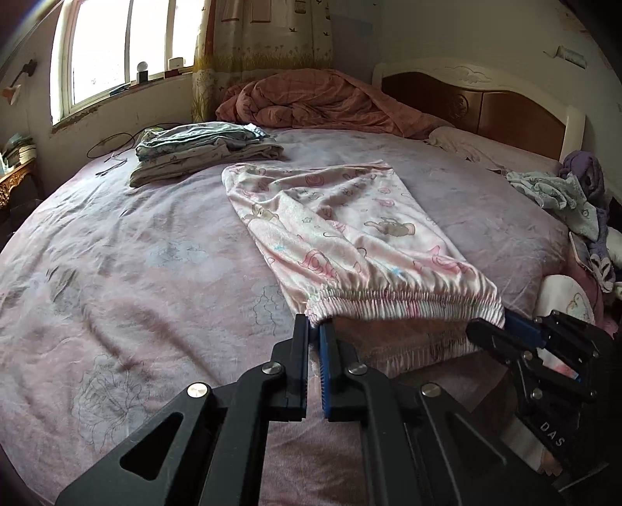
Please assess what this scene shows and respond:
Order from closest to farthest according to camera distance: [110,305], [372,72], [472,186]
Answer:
1. [110,305]
2. [472,186]
3. [372,72]

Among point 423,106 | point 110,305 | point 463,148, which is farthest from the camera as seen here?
point 423,106

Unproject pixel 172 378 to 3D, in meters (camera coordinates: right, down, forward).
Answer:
(-0.087, 0.074, 0.118)

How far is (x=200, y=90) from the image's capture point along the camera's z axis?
891 mm

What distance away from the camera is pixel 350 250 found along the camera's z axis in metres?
0.160

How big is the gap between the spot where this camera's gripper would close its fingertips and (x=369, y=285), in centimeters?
4.1

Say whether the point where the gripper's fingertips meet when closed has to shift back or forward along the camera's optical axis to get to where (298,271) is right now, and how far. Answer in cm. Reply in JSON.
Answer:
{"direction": "forward", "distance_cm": 3.6}

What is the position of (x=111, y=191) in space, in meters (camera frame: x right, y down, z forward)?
(-0.450, -0.154, 0.385)

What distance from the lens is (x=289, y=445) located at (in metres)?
0.098

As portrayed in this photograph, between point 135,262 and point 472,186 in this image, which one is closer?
point 135,262

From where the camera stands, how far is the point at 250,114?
87.4 centimetres

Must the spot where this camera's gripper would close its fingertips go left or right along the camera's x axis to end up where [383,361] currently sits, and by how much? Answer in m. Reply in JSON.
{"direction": "right", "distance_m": 0.044}

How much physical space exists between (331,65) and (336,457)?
1720mm

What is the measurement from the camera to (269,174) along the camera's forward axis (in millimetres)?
351

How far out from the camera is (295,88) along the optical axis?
2.978 feet

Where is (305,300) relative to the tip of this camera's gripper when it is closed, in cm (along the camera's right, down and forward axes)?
(-0.3, -0.8, 2.3)

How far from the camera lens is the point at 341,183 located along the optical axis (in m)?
0.352

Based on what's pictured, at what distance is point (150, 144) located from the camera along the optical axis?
0.400 metres

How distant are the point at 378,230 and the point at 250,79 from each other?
1360mm

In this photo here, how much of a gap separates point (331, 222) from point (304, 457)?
0.682 feet

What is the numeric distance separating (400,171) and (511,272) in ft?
1.118

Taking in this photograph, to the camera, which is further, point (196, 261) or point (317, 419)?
point (196, 261)

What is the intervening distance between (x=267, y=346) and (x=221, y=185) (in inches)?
12.11

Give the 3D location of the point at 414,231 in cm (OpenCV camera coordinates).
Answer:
(11.1, -3.0, 23.6)

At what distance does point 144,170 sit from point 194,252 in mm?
345

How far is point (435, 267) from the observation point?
151 mm

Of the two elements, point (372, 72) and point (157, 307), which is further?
point (372, 72)
